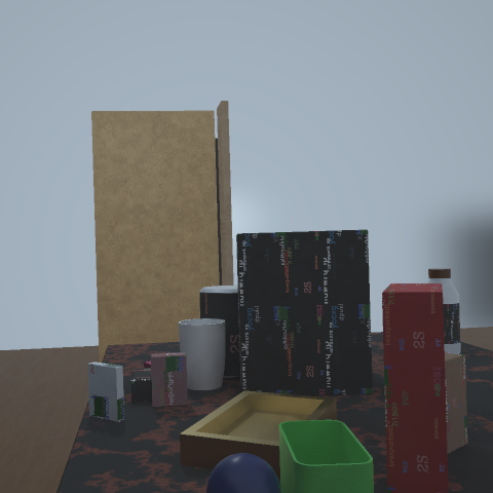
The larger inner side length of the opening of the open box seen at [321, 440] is 77 millimetres.
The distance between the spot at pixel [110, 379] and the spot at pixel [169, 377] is 70 millimetres.
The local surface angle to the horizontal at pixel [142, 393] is 90 degrees.
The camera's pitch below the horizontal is 0 degrees.
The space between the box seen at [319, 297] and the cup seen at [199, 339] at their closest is 16 millimetres.
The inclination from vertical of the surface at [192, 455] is 0 degrees.
